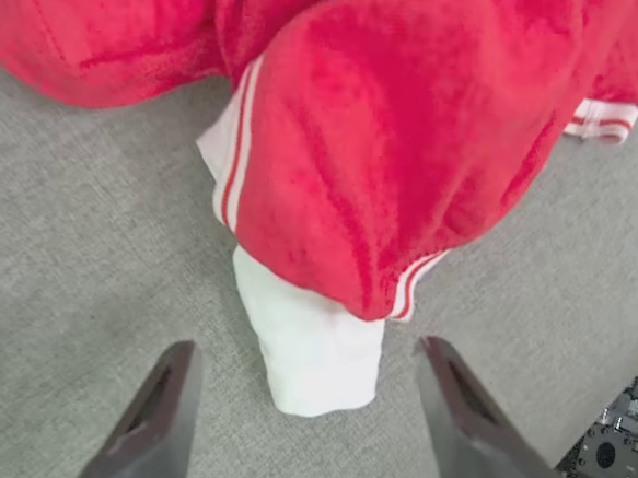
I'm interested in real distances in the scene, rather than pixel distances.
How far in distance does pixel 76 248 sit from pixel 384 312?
0.094m

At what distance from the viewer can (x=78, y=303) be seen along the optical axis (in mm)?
159

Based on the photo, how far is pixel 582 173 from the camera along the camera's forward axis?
0.245 meters

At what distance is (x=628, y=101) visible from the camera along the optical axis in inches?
9.17

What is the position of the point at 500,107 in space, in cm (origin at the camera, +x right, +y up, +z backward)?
(4.3, 3.1, -12.9)

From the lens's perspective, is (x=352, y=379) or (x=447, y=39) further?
(x=352, y=379)

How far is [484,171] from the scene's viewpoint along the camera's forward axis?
14.4 cm

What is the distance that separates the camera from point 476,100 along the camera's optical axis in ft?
0.415

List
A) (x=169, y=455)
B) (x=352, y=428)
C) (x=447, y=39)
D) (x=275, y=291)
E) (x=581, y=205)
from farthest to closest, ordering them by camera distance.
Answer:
1. (x=581, y=205)
2. (x=352, y=428)
3. (x=275, y=291)
4. (x=447, y=39)
5. (x=169, y=455)

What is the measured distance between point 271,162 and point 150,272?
2.49 inches

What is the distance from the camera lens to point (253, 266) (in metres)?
0.160

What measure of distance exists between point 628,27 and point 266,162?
0.620 feet

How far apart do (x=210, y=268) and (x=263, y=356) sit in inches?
1.31

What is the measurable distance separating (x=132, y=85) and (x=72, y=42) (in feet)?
0.069

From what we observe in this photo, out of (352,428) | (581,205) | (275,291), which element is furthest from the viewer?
(581,205)

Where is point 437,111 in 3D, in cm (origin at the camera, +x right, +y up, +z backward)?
(2.8, 3.0, -12.9)

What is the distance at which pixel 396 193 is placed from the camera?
0.458 ft

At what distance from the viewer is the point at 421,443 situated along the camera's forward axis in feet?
0.686

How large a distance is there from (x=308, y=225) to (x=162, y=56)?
6.7cm

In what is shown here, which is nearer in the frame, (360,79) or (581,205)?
(360,79)

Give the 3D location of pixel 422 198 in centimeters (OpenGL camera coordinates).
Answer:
(2.7, 1.0, -13.9)

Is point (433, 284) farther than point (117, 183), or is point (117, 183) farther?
point (433, 284)

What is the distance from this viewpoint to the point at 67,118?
6.43 inches
